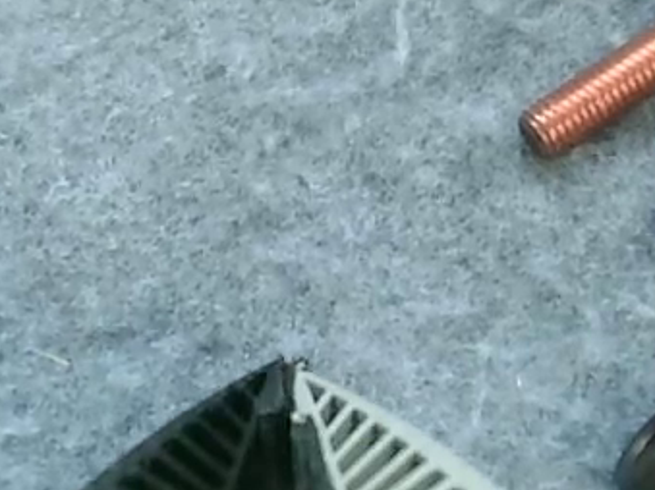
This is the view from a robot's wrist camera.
Which is farther away in this picture, pixel 317,427 or pixel 130,259?
[A] pixel 317,427
[B] pixel 130,259

B

What is the depth value of pixel 118,294?
[A] 15.1 centimeters
[B] 67.8 centimeters
[C] 143.7 centimeters
[D] 32.0 centimeters

A

Of pixel 217,423 and pixel 588,153, which has the smaller depth?
[A] pixel 588,153
[B] pixel 217,423

B

What's the as-the-crow-flies distance from pixel 118,294 to pixel 91,475?
[A] 6.0 centimeters
[B] 3.0 centimeters

B

Tell me the distance between the camera and pixel 578,257.
[A] 14.4 centimeters
[B] 4.7 centimeters
[C] 25.3 centimeters
[D] 8.2 centimeters

A

Say the depth of pixel 91,475.
[A] 27.9 centimeters
[B] 14.6 centimeters

B

